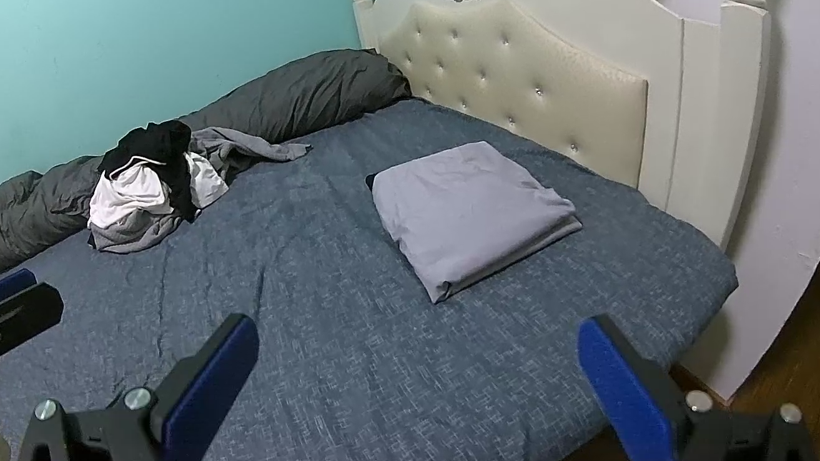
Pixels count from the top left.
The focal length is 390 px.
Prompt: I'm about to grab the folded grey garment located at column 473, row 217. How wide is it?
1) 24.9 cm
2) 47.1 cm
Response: 1

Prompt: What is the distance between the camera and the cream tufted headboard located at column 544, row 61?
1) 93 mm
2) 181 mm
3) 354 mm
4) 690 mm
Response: 4

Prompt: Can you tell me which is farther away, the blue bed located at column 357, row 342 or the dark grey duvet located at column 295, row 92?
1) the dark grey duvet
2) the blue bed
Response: 1

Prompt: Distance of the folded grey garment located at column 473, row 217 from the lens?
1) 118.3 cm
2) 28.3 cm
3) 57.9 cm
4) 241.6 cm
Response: 3

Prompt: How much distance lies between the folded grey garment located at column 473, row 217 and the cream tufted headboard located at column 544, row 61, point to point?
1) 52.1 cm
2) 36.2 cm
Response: 2

